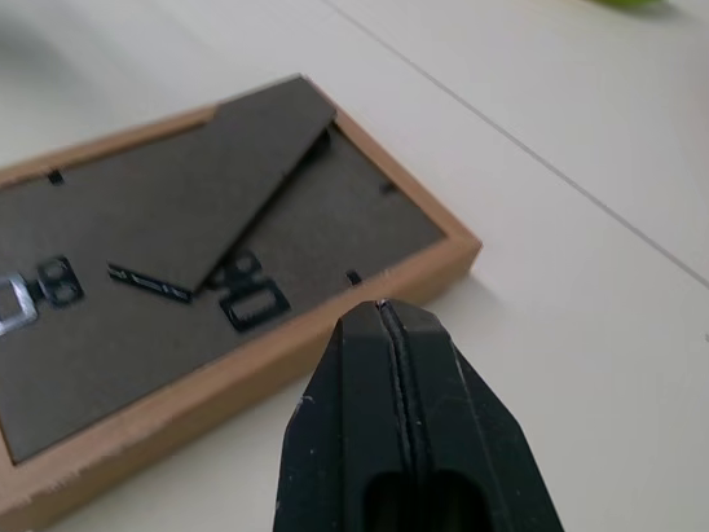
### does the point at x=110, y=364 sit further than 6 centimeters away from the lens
Yep.

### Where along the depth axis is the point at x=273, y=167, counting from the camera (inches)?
Approx. 7.6 inches.

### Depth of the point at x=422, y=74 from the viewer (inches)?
Approx. 12.0 inches.

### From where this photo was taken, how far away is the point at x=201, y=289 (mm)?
Approx. 158 millimeters.

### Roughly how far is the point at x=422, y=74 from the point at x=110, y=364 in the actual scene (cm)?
Approx. 24.5 centimeters.

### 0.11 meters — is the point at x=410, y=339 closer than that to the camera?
Yep.

